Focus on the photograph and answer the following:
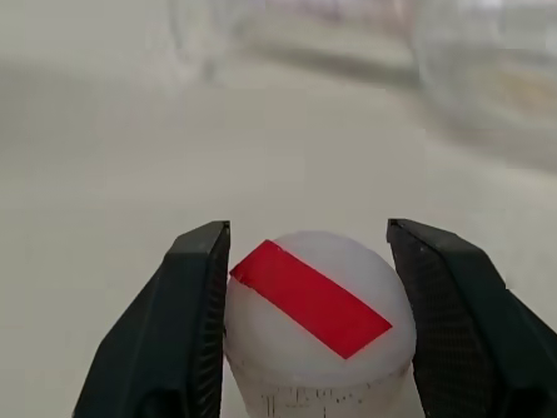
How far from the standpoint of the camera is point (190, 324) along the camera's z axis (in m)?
0.064

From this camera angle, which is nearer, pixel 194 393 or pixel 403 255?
pixel 194 393

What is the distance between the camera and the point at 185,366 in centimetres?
5.9

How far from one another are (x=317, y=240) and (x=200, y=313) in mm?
32

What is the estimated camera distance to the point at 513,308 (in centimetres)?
6.7

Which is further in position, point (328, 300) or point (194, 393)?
point (328, 300)

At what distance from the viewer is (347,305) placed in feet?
0.263

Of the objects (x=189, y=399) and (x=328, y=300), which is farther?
(x=328, y=300)

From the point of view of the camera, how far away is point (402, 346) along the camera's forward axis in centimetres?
7.9

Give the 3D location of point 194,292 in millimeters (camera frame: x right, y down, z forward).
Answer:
(-11, 11, 68)

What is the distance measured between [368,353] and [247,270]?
0.081 ft

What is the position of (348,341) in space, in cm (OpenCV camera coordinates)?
(1.1, 2.0, 7.7)

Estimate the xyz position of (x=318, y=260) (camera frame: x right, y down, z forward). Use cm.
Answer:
(0.7, 0.9, 8.6)

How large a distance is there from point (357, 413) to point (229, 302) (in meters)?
0.027

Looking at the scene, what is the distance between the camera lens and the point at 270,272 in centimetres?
8.5

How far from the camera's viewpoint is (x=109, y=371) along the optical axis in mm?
61

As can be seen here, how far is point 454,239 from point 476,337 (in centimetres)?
2.0

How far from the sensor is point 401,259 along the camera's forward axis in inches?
3.66

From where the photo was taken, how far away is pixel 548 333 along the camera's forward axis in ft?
0.217

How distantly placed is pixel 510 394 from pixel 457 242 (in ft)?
0.085
